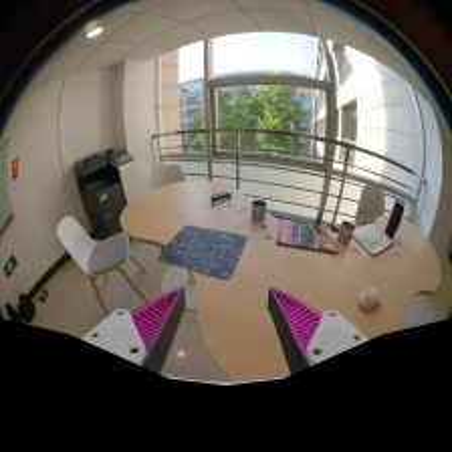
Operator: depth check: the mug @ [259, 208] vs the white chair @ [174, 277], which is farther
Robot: the white chair
